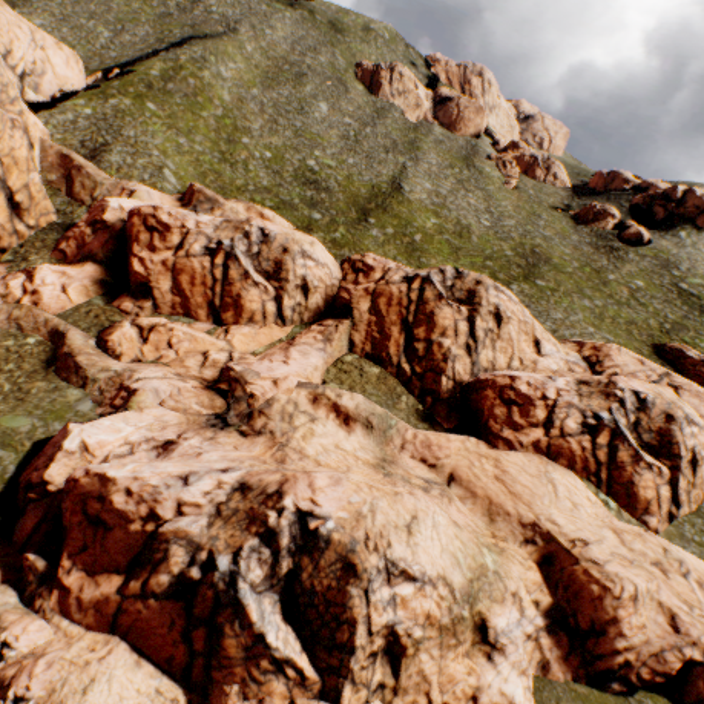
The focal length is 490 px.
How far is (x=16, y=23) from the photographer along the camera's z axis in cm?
5194

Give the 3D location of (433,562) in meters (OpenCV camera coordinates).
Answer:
(3.27, 8.47, 19.30)

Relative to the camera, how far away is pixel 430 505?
2191cm

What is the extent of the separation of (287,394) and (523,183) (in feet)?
216

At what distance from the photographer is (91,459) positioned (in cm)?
2429

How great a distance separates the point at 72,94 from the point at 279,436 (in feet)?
180

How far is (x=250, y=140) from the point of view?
6704cm

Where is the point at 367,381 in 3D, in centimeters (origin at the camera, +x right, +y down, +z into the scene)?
(117, 224, 3658)

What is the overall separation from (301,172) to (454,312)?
118ft

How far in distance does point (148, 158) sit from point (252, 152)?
15493mm

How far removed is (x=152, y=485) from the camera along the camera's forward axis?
65.3ft

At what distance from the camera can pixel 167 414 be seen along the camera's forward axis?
29048 mm

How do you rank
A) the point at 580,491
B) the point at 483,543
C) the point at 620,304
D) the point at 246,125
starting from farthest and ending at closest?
the point at 246,125 > the point at 620,304 > the point at 580,491 > the point at 483,543

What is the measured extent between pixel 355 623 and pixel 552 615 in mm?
10843

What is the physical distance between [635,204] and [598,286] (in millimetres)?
25558

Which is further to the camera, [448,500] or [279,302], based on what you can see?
[279,302]

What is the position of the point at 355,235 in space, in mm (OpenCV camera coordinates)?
(383, -13007, 55925)

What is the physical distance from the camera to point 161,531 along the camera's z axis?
18.8 metres

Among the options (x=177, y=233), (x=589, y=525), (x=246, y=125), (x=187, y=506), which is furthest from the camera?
(x=246, y=125)

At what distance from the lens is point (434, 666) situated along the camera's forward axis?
18.7 metres

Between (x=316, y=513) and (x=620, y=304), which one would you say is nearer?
(x=316, y=513)

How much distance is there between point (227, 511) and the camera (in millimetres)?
19621

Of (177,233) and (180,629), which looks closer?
(180,629)
